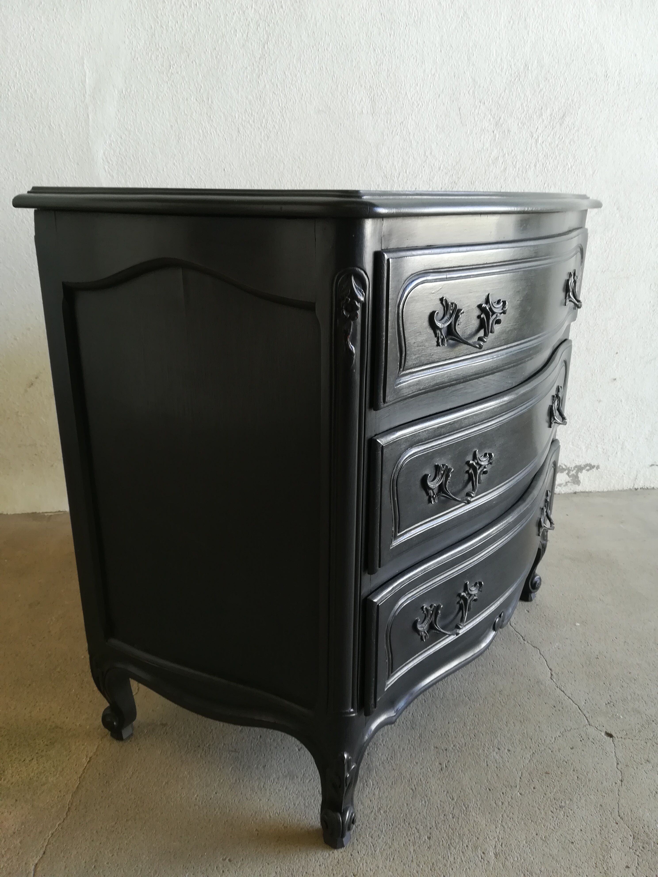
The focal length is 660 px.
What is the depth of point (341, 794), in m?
0.842
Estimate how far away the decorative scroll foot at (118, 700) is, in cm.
104.7
